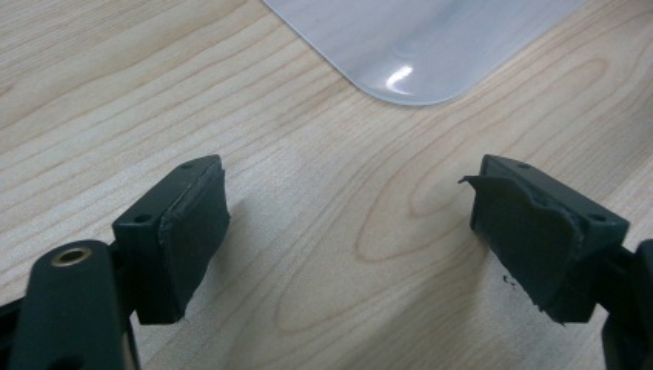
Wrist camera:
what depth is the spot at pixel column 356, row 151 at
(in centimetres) 11.3 cm.
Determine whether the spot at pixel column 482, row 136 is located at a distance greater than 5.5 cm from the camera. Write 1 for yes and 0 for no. 1
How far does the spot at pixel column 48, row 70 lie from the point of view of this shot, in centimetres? 12.6 cm.
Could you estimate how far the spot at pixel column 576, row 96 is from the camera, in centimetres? 12.5 cm.
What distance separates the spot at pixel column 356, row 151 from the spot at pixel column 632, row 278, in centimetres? 7.5 cm.
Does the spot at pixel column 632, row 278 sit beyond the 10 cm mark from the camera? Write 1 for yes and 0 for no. 0
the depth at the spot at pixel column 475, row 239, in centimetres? 10.2 cm.
